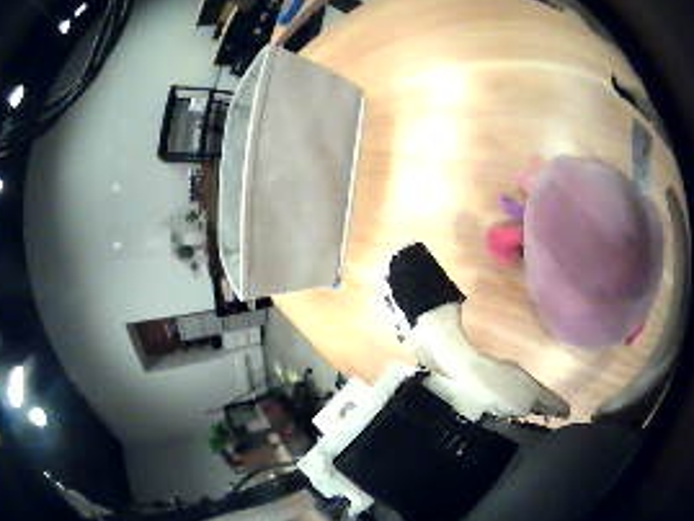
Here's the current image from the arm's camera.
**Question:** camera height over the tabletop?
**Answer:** 8.4 inches

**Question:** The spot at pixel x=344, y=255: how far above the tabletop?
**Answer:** 0.0 inches

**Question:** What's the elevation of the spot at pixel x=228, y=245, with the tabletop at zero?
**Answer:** 5.6 inches

